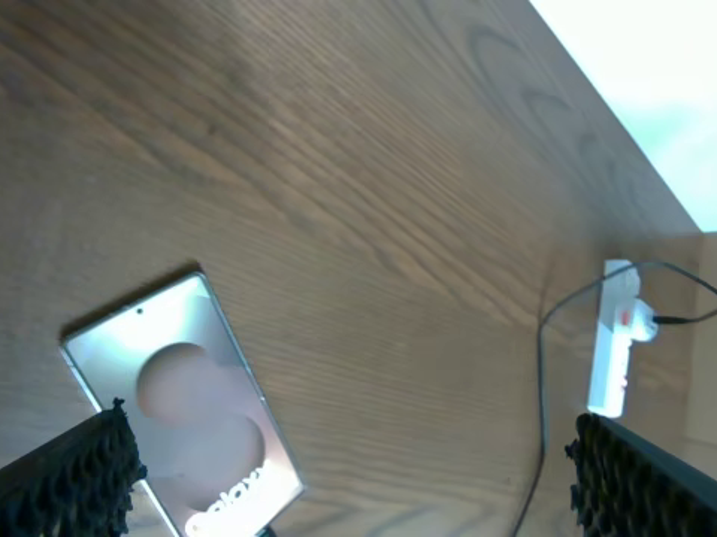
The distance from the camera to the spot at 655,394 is 0.794 m.
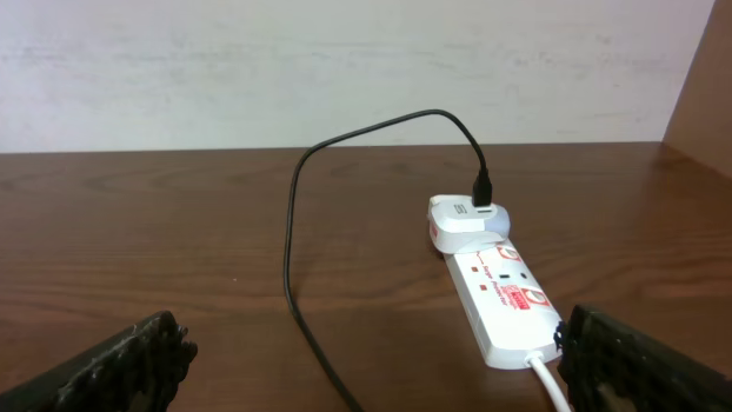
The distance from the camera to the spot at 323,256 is 0.375 m.
